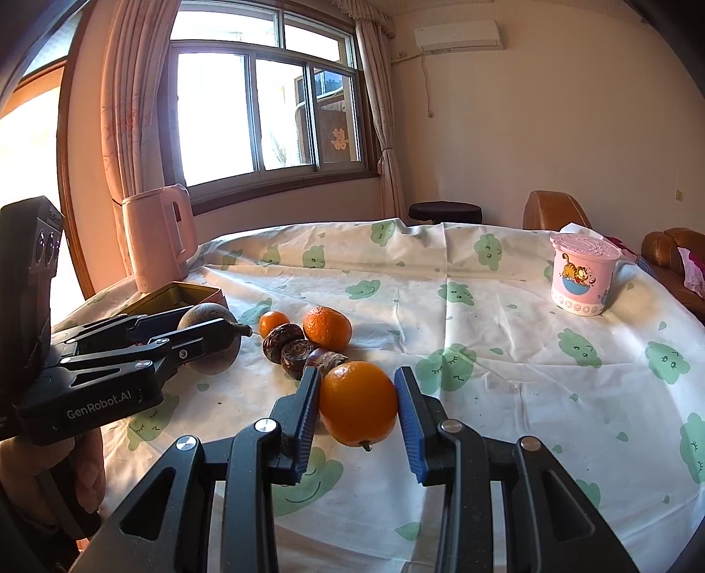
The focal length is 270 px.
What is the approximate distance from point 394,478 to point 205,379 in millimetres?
194

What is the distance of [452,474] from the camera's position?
6.0 cm

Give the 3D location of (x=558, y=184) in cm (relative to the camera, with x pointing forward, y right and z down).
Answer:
(163.8, 170.5, -100.1)

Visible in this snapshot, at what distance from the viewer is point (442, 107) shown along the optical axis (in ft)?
6.251

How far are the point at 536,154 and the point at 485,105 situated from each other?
2.019 feet

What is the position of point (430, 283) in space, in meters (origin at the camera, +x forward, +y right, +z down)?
(0.368, 0.104, -0.029)

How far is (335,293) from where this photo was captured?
14.57 inches

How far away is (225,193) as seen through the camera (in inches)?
49.45

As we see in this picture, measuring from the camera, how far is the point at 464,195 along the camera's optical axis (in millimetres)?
2215

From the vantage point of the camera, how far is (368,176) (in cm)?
216.3

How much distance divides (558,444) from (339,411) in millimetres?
157

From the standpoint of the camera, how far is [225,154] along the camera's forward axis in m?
1.252

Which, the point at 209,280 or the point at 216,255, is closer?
the point at 209,280

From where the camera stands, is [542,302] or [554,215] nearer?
[542,302]

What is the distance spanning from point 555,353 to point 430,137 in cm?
255.2

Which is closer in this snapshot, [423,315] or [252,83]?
[423,315]

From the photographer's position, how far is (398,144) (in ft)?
7.289
